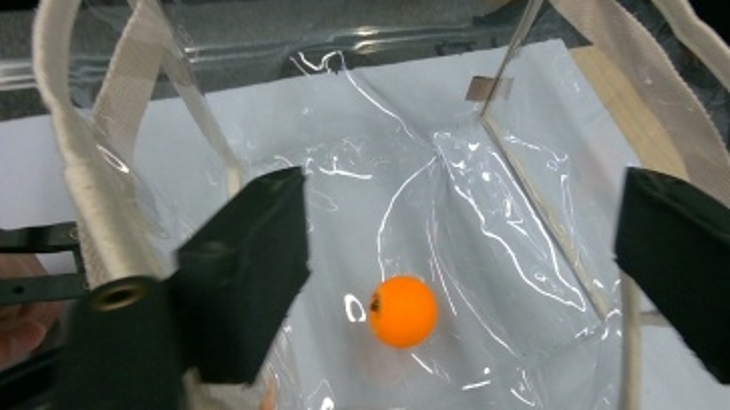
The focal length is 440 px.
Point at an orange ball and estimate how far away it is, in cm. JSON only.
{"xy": [403, 306], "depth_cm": 26.4}
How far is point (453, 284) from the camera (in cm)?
31.3
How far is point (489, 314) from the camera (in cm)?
30.6
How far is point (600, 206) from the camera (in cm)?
37.0
